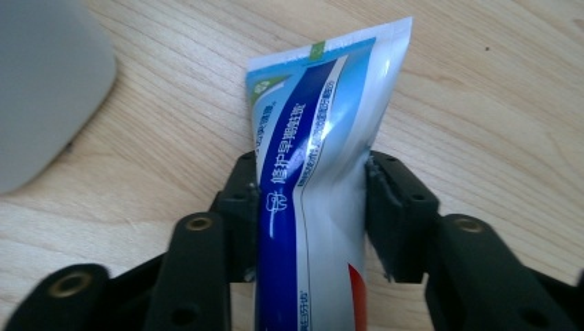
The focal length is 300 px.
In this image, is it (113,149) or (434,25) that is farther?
(434,25)

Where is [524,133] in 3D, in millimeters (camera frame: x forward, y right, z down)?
(131, 102, -14)

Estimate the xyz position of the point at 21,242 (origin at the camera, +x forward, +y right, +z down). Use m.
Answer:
(0.099, -0.090, 0.026)

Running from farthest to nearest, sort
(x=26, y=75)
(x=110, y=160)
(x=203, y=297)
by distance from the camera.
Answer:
1. (x=110, y=160)
2. (x=26, y=75)
3. (x=203, y=297)

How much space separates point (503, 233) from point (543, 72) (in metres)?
0.08

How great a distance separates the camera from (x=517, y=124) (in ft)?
0.43

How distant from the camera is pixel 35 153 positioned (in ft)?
0.30

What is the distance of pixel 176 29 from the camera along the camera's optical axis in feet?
0.39

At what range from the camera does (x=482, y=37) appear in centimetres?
13.6

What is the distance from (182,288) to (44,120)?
7.2cm

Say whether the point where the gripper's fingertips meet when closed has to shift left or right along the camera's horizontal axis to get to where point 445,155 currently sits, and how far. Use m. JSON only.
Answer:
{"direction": "right", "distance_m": 0.055}

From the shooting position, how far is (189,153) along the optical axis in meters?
0.11

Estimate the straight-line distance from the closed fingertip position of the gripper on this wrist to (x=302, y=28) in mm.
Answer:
65

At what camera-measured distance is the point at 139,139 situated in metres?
0.11

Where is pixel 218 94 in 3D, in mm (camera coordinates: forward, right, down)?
(115, -28, -27)

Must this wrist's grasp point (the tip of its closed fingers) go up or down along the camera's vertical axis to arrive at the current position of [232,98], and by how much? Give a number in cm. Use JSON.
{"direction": "up", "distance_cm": 3.2}

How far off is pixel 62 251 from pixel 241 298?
0.06m

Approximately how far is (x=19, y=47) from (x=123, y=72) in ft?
0.15

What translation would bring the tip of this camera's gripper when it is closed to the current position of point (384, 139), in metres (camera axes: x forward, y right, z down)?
(0.009, 0.029, -0.017)

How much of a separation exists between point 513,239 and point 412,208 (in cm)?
8.4

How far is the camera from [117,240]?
4.04 inches

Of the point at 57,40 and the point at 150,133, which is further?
the point at 150,133

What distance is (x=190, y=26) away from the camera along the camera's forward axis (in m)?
0.12

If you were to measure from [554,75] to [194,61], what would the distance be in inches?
6.34

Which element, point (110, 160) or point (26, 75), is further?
point (110, 160)

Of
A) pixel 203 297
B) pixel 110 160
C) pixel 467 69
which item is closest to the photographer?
pixel 203 297

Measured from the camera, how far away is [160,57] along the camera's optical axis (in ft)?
0.38
